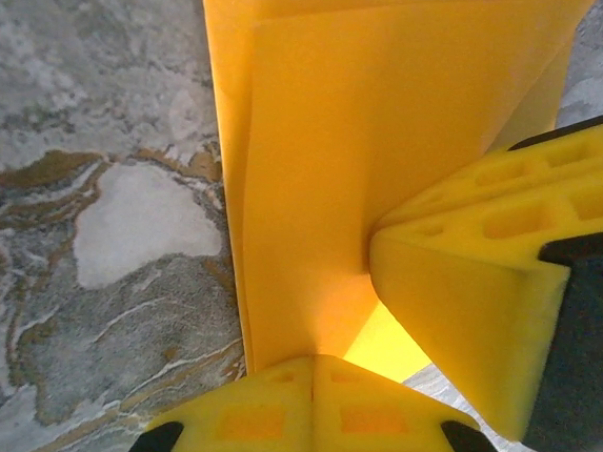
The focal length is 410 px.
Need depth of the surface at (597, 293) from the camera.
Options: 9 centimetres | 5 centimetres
5 centimetres
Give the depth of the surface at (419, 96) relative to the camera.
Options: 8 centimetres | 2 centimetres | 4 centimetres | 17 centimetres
8 centimetres
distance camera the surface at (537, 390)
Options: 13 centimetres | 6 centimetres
6 centimetres
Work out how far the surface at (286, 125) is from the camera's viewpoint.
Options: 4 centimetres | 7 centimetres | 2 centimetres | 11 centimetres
7 centimetres
